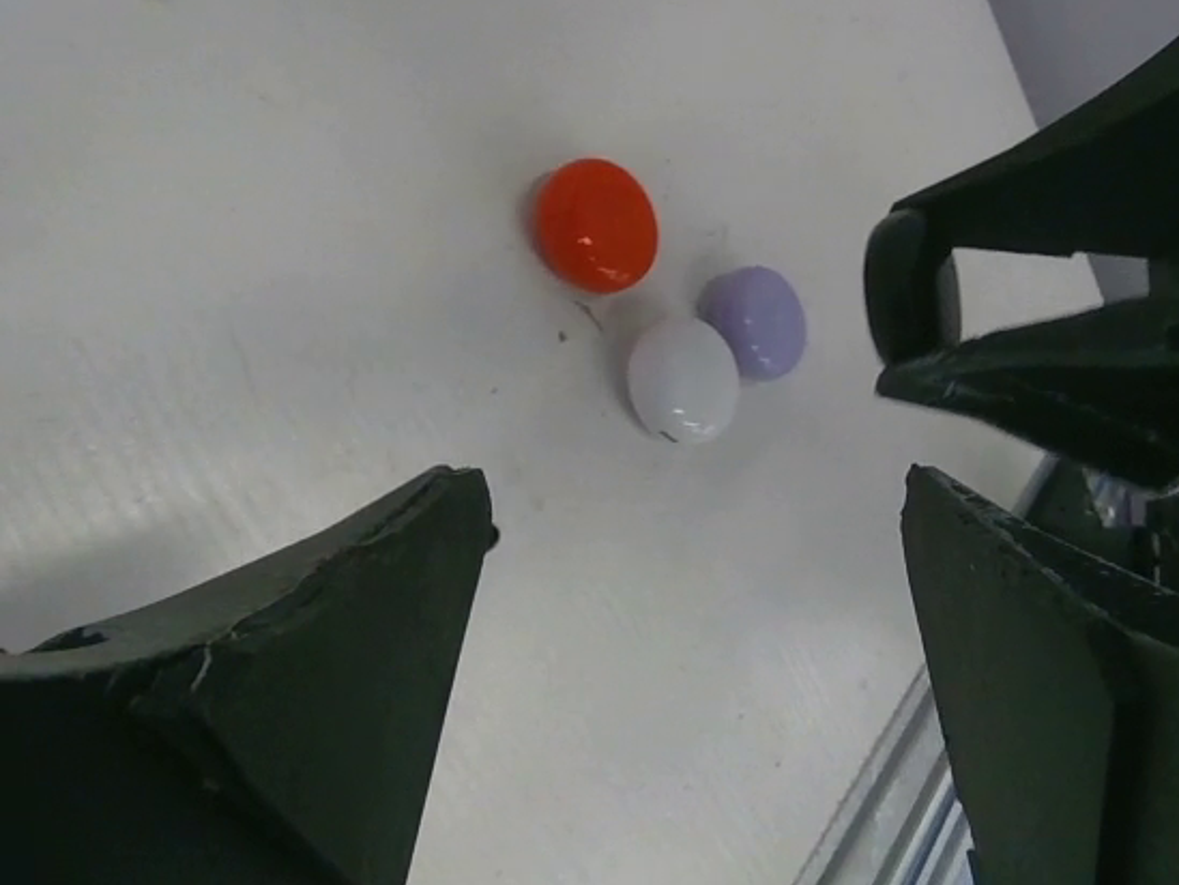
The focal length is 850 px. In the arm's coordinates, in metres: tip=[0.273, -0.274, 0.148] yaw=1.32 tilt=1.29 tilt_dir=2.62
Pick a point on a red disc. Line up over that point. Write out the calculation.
Red disc: pixel (593, 213)
Going straight down, the gripper lands at: (380, 544)
Error right in the image ≈ 0.053 m
Error up in the image ≈ 0.118 m
Image right, in the arm's axes = (cos(yaw), sin(yaw)) = (cos(1.32), sin(1.32)) = (0.248, 0.969)
Image up, in the arm's axes = (-sin(yaw), cos(yaw)) = (-0.969, 0.248)
Move = error right × image right + error up × image up = 0.053 × (0.248, 0.969) + 0.118 × (-0.969, 0.248) = (-0.101, 0.081) m
Target = tip + move = (0.273, -0.274) + (-0.101, 0.081) = (0.172, -0.193) m
Distance to move = √((-0.101)² + 0.081²) = 0.129 m
Lined up before the move (within 0.02 m)? 0.129 ≥ 0.02, so no
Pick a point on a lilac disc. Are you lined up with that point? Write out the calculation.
Lilac disc: pixel (752, 303)
Going straight down, the gripper lands at: (380, 544)
Error right in the image ≈ 0.135 m
Error up in the image ≈ 0.107 m
Image right, in the arm's axes = (cos(yaw), sin(yaw)) = (cos(1.32), sin(1.32)) = (0.248, 0.969)
Image up, in the arm's axes = (-sin(yaw), cos(yaw)) = (-0.969, 0.248)
Move = error right × image right + error up × image up = 0.135 × (0.248, 0.969) + 0.107 × (-0.969, 0.248) = (-0.070, 0.157) m
Target = tip + move = (0.273, -0.274) + (-0.070, 0.157) = (0.203, -0.117) m
Distance to move = √((-0.070)² + 0.157²) = 0.172 m
Lined up (within 0.02 m)? 0.172 ≥ 0.02, so no
